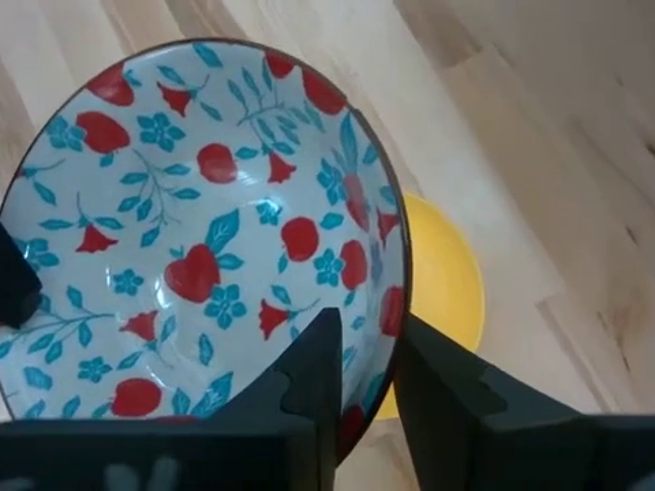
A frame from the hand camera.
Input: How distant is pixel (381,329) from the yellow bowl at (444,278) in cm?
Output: about 16.8 cm
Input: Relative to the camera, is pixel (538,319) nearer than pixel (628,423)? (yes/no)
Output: no
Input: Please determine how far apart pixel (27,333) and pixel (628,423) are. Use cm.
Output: about 14.1 cm
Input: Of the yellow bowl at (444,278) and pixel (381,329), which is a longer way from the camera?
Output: the yellow bowl at (444,278)
